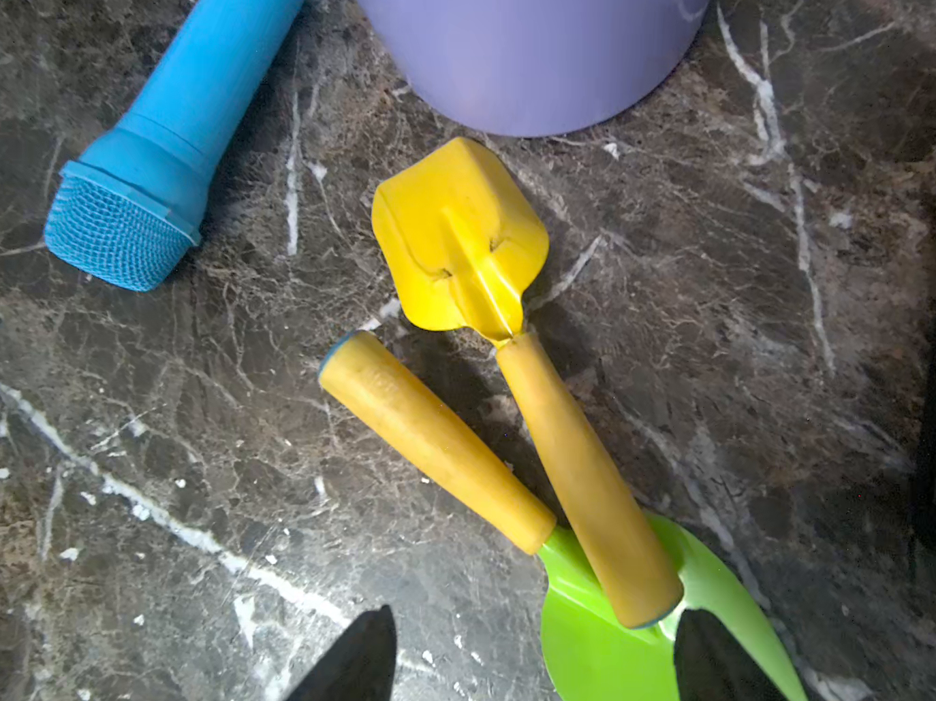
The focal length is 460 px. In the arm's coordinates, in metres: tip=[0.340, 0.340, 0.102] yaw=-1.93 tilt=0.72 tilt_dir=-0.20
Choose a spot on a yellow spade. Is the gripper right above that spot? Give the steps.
Yellow spade: at (537, 391)
Spot straight below the gripper: (561, 568)
Gap right in the image ≈ -0.006 m
Gap up in the image ≈ 0.059 m
Image right, in the arm's axes = (cos(yaw), sin(yaw)) = (cos(-1.93), sin(-1.93)) = (-0.352, -0.936)
Image up, in the arm's axes = (-sin(yaw), cos(yaw)) = (0.936, -0.352)
Move = gap right * image right + gap up * image up = -0.006 * (-0.352, -0.936) + 0.059 * (0.936, -0.352) = (0.057, -0.015) m
Goal = tip + move = (0.340, 0.340) + (0.057, -0.015) = (0.397, 0.325) m
Distance to move = sqrt(0.057^2 + (-0.015)^2) = 0.059 m
Lined up (within 0.02 m)? 0.059 >= 0.02, so no
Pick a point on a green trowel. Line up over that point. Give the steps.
Green trowel: at (597, 645)
Spot straight below the gripper: (561, 568)
Gap right in the image ≈ 0.012 m
Gap up in the image ≈ -0.024 m
Image right, in the arm's axes = (cos(yaw), sin(yaw)) = (cos(-1.93), sin(-1.93)) = (-0.352, -0.936)
Image up, in the arm's axes = (-sin(yaw), cos(yaw)) = (0.936, -0.352)
Move = gap right * image right + gap up * image up = 0.012 * (-0.352, -0.936) + (-0.024) * (0.936, -0.352) = (-0.027, -0.003) m
Goal = tip + move = (0.340, 0.340) + (-0.027, -0.003) = (0.313, 0.337) m
Distance to move = sqrt((-0.027)^2 + (-0.003)^2) = 0.027 m
Lined up before the move (within 0.02 m)? 0.027 >= 0.02, so no
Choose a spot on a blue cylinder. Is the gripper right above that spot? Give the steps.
Blue cylinder: at (178, 108)
Spot straight below the gripper: (561, 568)
Gap right in the image ≈ -0.161 m
Gap up in the image ≈ 0.175 m
Image right, in the arm's axes = (cos(yaw), sin(yaw)) = (cos(-1.93), sin(-1.93)) = (-0.352, -0.936)
Image up, in the arm's axes = (-sin(yaw), cos(yaw)) = (0.936, -0.352)
Move = gap right * image right + gap up * image up = -0.161 * (-0.352, -0.936) + 0.175 * (0.936, -0.352) = (0.220, 0.089) m
Goal = tip + move = (0.340, 0.340) + (0.220, 0.089) = (0.560, 0.429) m
Distance to move = sqrt(0.220^2 + 0.089^2) = 0.237 m
Lined up (within 0.02 m)? 0.237 >= 0.02, so no
